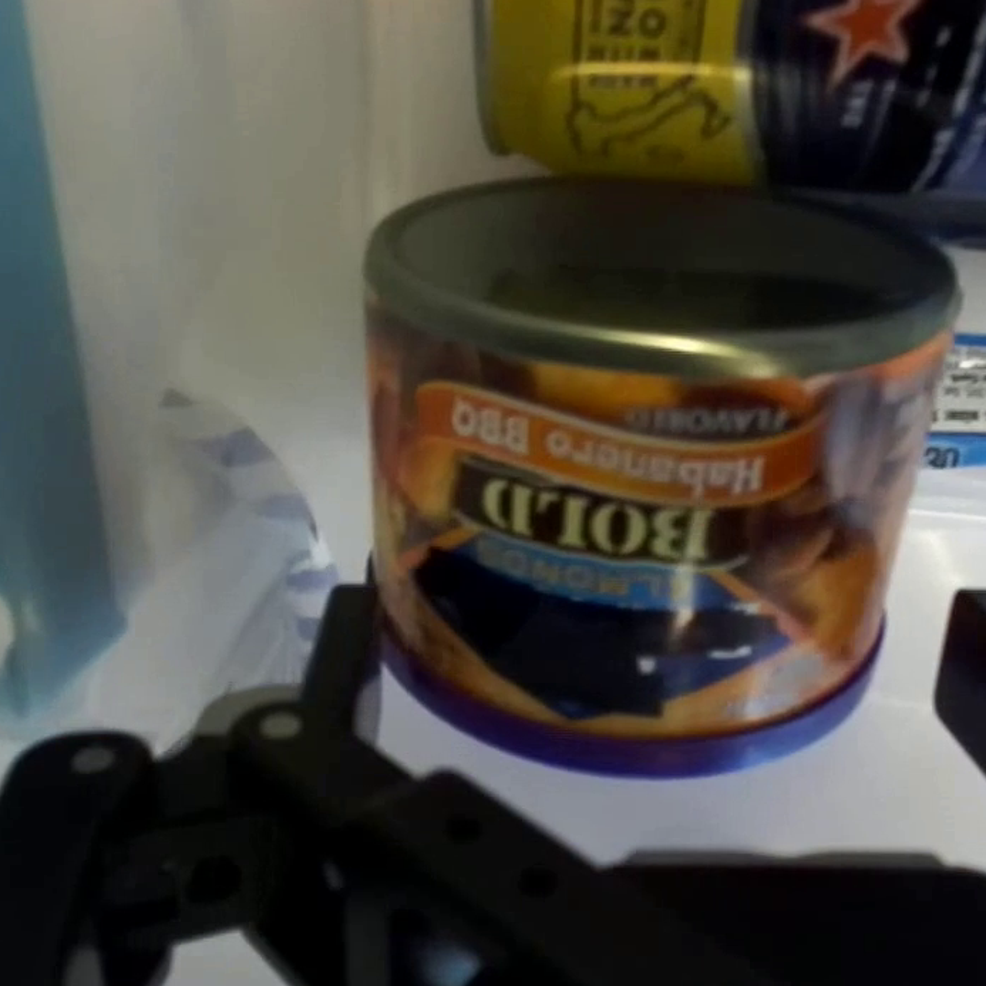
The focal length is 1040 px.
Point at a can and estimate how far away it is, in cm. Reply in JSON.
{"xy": [659, 346], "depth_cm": 11.1}
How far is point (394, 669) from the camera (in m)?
0.155
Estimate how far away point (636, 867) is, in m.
0.097
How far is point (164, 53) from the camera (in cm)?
19.4
